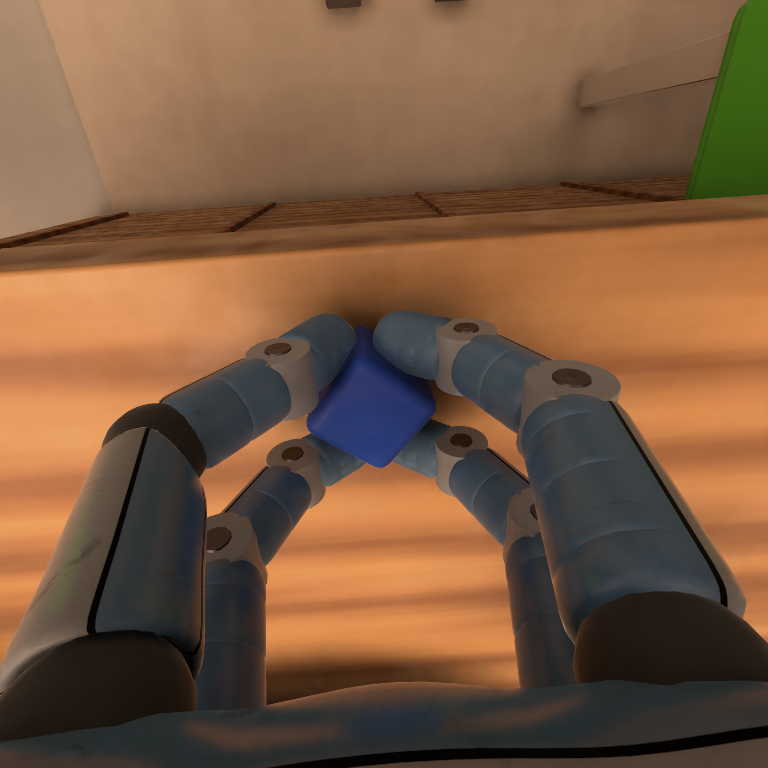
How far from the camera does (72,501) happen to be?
0.552 ft

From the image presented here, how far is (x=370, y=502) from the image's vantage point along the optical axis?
0.580 feet

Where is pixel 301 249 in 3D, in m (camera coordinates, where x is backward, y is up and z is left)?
(-0.126, 0.041, 0.025)

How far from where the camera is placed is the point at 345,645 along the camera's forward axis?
0.229 metres

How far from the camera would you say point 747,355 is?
0.493 ft

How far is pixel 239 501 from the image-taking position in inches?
4.31

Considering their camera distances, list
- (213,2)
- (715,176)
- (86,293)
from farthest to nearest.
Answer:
(213,2) → (715,176) → (86,293)

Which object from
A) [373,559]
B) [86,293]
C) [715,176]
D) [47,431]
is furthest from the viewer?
[715,176]

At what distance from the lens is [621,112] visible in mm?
938

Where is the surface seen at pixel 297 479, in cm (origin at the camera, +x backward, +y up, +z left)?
(-11.8, -2.7, 2.5)

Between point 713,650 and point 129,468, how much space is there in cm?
7.5

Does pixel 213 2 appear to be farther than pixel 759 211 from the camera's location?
Yes

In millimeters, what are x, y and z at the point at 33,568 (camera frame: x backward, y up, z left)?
(-187, -84, 159)

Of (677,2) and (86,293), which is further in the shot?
(677,2)

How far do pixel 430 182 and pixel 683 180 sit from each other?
21.86 inches

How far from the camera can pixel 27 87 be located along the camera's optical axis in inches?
34.17

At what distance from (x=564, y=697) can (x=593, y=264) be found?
0.127 metres

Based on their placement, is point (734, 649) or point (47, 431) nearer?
point (734, 649)

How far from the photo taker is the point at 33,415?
0.148 metres

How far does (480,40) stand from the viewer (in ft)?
2.828

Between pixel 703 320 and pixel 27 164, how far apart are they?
4.289 feet

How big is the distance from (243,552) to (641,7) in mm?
1247

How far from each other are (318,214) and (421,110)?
1.283 ft
